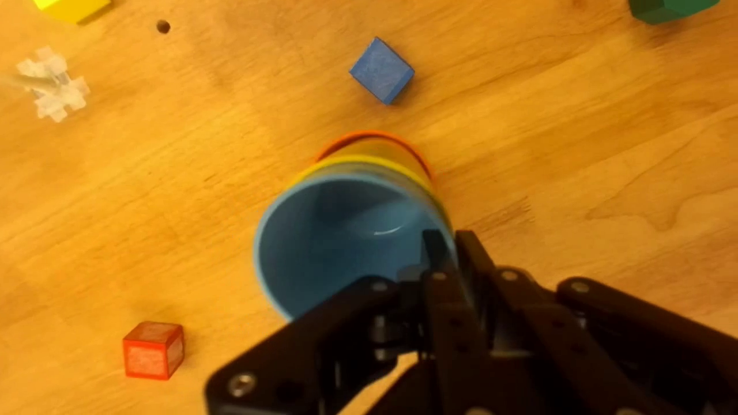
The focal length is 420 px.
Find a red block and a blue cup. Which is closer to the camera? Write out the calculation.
Red block: pixel (154, 340), depth ~ 34.4 cm
Blue cup: pixel (342, 226), depth ~ 21.9 cm
Comparison: 21.9 < 34.4
Closer: blue cup
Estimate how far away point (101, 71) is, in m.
0.311
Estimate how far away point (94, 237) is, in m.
0.350
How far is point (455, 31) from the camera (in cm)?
28.8
